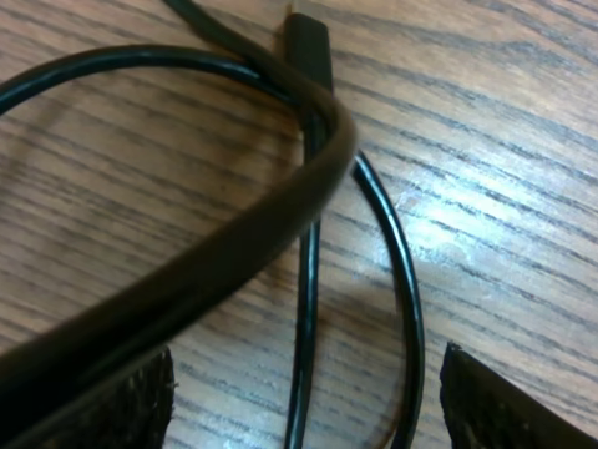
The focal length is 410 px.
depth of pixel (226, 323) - 12 centimeters
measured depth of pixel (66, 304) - 12 centimeters
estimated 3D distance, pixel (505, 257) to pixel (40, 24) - 15 centimeters
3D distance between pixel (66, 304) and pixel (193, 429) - 5 centimeters
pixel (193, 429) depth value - 12 centimeters
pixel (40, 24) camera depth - 11 centimeters
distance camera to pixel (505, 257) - 11 centimeters
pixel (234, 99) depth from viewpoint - 11 centimeters
